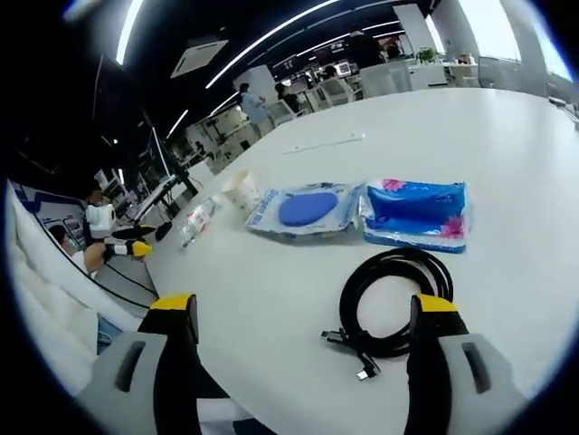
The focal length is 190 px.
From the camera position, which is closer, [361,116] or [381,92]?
[361,116]

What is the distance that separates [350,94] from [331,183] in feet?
8.979

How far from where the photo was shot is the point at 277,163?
591mm

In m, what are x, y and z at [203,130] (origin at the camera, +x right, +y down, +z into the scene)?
(-2.830, -2.321, 4.688)

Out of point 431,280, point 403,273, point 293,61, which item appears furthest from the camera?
point 293,61

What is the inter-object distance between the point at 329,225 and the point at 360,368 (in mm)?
176

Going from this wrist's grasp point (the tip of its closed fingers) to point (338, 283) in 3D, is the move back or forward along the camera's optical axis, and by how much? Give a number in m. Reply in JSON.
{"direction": "forward", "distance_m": 0.067}

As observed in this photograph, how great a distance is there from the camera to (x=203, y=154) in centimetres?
490.6

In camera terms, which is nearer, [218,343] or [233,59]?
[218,343]

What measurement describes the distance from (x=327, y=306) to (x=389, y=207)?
0.448ft

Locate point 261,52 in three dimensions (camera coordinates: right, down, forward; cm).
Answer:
(-112.1, -460.2, 403.6)

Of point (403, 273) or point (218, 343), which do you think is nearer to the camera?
point (403, 273)

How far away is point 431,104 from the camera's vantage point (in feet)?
1.547

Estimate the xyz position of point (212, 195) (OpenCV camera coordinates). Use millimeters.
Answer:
(-336, -59, 671)

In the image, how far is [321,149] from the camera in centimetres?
52.1

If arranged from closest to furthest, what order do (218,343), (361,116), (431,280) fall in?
(431,280) < (218,343) < (361,116)

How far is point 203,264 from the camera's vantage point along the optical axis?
34.1 cm

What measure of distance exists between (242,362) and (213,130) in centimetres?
583.7

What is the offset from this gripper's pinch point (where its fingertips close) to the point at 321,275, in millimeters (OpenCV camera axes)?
(13, 20, 84)

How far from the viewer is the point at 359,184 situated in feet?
0.924

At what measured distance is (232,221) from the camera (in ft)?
1.378

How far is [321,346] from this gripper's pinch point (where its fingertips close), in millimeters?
75

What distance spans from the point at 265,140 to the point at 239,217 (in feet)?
2.408

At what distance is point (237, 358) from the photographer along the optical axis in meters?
0.162

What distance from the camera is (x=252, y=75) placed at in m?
4.504

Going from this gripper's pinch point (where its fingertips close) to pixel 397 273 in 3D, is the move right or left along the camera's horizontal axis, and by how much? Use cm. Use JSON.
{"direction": "right", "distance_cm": 8.7}

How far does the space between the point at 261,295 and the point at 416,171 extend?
0.302 metres
